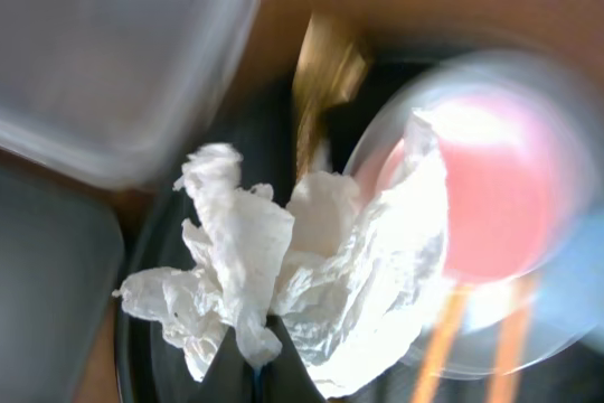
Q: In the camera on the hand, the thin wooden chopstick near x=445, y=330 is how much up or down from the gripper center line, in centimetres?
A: 10.7 cm down
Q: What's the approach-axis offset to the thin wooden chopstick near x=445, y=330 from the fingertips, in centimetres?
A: 10.5 cm
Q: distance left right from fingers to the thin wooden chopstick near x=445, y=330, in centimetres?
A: 12.1 cm right
